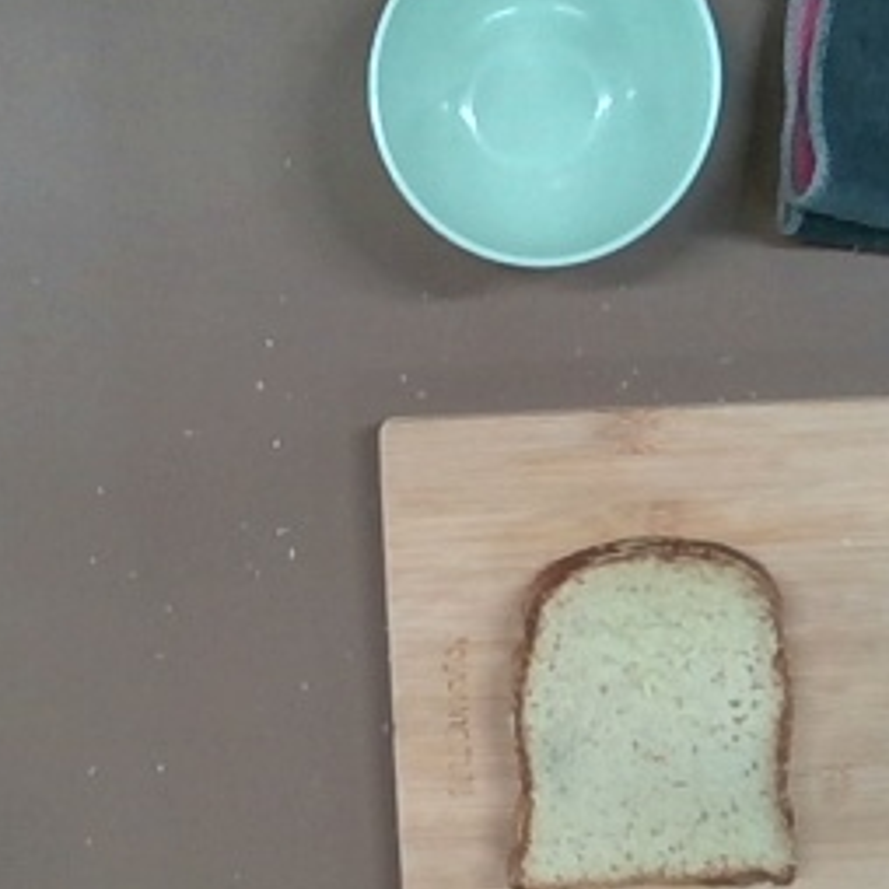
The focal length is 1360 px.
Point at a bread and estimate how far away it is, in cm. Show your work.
Position in the image: (652, 673)
Edges: (641, 541), (654, 883)
Span in pixels = √((654 − 641)² + (883 − 541)²) = 342 px
Actual span ≈ 14.5 cm
Depth = focal length × actual span / span in pixels = 1360 × 14.5 / 342 = 57.7 cm
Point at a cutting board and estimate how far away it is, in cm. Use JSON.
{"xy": [778, 481], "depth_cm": 52.7}
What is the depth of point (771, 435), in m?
0.52
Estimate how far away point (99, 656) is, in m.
0.56
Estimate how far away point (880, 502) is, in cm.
52.8
